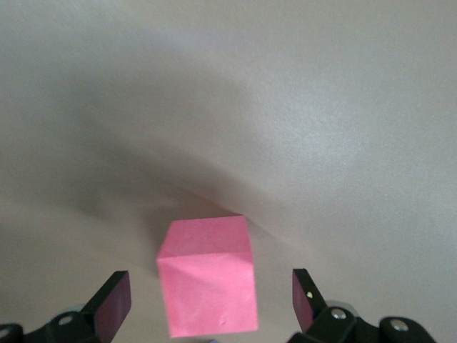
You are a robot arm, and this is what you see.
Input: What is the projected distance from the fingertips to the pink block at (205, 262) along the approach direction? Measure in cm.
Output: About 1.0 cm along the axis.
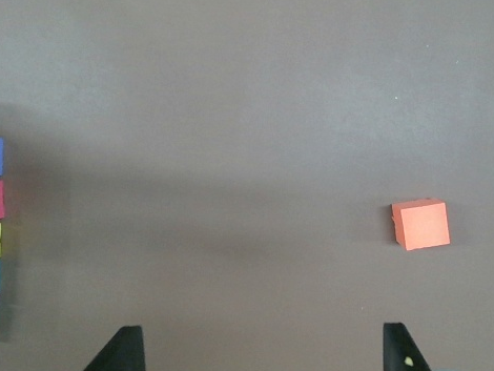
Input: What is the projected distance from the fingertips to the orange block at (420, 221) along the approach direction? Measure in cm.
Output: About 39.1 cm along the axis.
